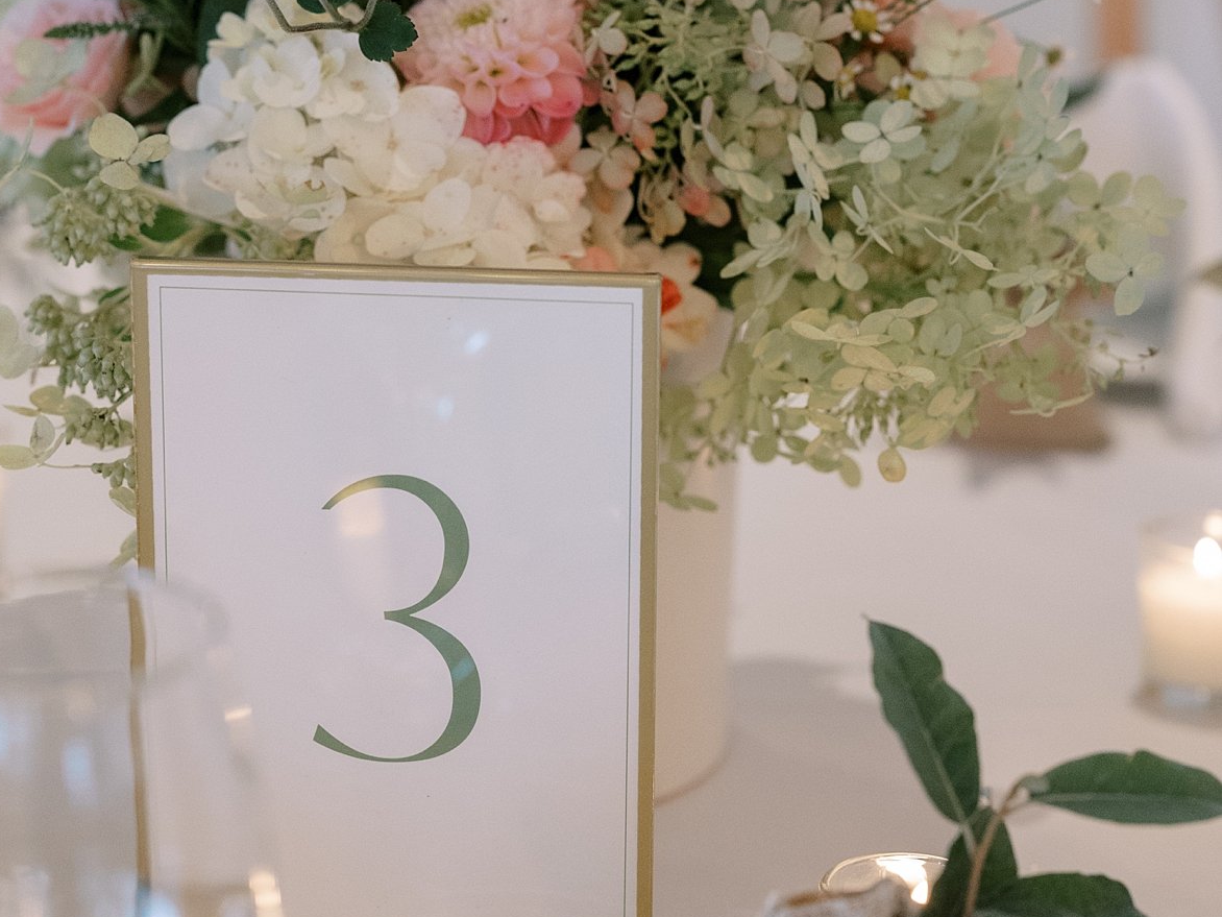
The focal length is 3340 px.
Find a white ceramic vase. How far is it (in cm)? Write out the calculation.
Pixel: (692, 629)
Endpoints: (680, 792), (705, 466)
Apparent size = √((705 - 680)² + (792 - 466)²) = 327 px
Actual size ≈ 9.2 cm
Distance = focal length · actual size / apparent size = 3340 · 9.2 / 327 = 94.0 cm
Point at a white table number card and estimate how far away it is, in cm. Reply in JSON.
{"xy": [428, 637], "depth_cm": 81.9}
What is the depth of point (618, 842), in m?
0.816
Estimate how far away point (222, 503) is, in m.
0.825
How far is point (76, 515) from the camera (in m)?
1.188
